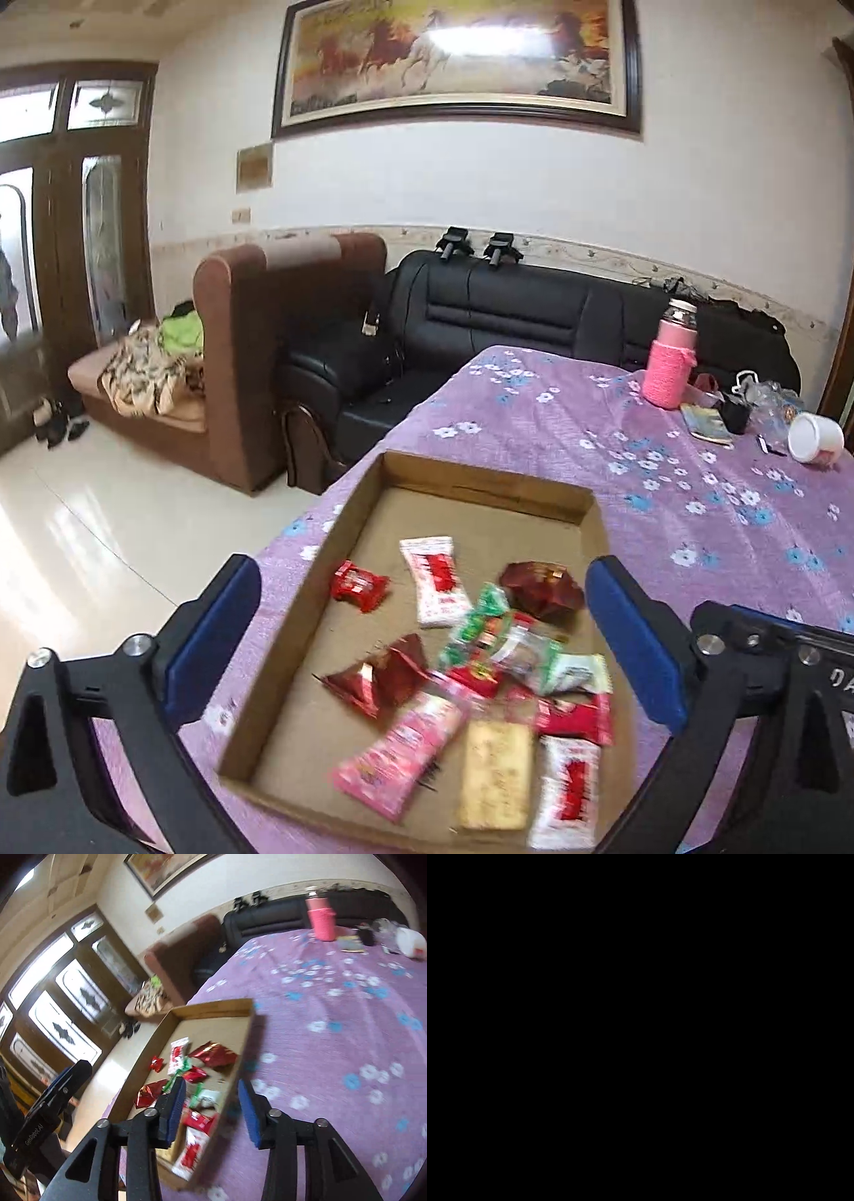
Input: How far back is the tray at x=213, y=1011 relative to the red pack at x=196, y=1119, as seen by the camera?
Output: About 0.143 m.
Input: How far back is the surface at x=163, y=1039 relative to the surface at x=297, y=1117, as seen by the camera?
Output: About 0.208 m.
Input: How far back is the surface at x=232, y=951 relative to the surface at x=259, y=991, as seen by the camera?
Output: About 1.080 m.
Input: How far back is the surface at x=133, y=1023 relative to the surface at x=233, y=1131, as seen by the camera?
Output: About 2.646 m.
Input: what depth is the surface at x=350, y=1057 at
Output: About 0.158 m.
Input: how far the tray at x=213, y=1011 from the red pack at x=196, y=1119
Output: About 0.215 m.
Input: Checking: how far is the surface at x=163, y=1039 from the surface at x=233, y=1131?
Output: About 0.254 m.
